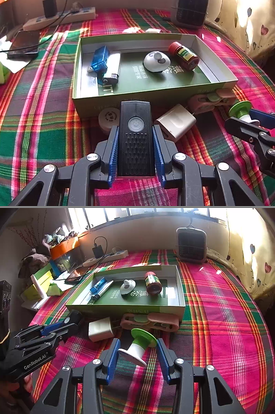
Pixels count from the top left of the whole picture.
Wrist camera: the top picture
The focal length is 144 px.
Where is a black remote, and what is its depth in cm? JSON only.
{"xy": [136, 136], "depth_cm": 10.6}
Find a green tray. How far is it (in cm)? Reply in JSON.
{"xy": [216, 75], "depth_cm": 24.1}
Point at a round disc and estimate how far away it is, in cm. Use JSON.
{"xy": [108, 117], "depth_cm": 15.0}
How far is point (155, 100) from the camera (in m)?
0.170
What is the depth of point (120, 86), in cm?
20.6
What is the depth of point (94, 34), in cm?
31.9
